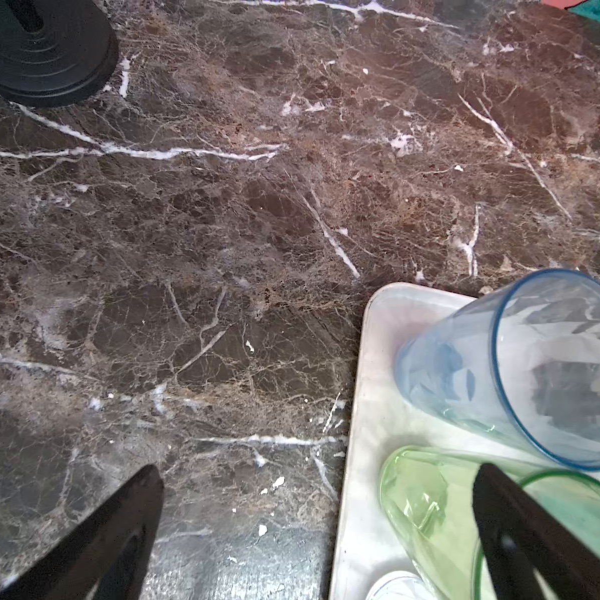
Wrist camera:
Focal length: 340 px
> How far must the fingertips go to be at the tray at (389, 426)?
Estimated at 0.188 m.
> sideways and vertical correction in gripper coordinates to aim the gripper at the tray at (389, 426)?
Move 0.058 m right and 0.122 m down.
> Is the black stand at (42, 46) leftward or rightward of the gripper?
That's left.
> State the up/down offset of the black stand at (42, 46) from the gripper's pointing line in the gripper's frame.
A correction of 0.131 m up.
